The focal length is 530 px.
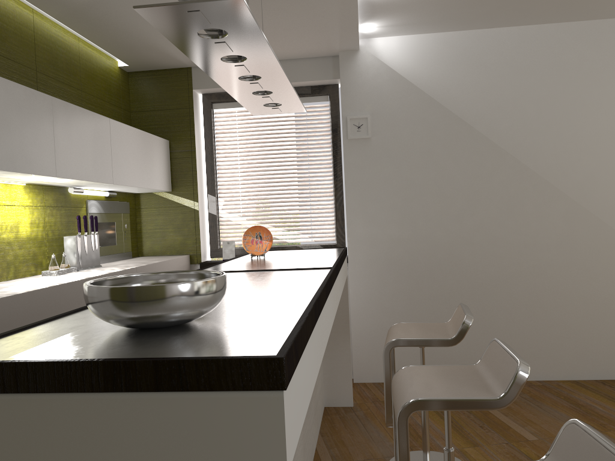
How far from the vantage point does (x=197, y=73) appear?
14.7ft

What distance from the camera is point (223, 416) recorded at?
0.86 metres

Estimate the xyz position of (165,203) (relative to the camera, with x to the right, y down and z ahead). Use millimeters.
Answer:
(-1215, -229, 4554)

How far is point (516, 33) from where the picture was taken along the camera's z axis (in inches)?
161

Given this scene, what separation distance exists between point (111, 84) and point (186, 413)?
391 cm

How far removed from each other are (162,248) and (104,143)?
4.50ft

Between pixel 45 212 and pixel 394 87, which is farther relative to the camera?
pixel 394 87

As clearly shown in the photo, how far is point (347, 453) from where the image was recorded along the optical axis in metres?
3.04

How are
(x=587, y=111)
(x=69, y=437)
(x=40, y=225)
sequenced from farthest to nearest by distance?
1. (x=587, y=111)
2. (x=40, y=225)
3. (x=69, y=437)

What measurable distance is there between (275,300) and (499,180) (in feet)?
10.4

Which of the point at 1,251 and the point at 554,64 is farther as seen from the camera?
the point at 554,64

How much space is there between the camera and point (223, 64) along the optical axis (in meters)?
2.14

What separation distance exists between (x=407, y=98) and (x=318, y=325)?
3126 mm

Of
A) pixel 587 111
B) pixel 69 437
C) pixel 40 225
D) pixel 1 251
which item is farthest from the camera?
pixel 587 111

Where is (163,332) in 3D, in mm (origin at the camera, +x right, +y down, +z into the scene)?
(-300, 212, 1112)

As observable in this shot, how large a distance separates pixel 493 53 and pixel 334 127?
1371mm

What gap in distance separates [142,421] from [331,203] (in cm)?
379

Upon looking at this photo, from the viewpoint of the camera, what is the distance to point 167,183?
14.5 ft

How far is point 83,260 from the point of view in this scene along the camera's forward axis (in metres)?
3.42

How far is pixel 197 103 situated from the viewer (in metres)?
4.61

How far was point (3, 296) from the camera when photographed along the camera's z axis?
7.25 feet

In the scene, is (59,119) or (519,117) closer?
(59,119)

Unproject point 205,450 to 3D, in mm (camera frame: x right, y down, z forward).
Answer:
(-166, 360, 870)
